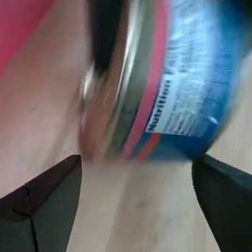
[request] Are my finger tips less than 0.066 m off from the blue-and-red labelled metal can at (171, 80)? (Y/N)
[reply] Y.
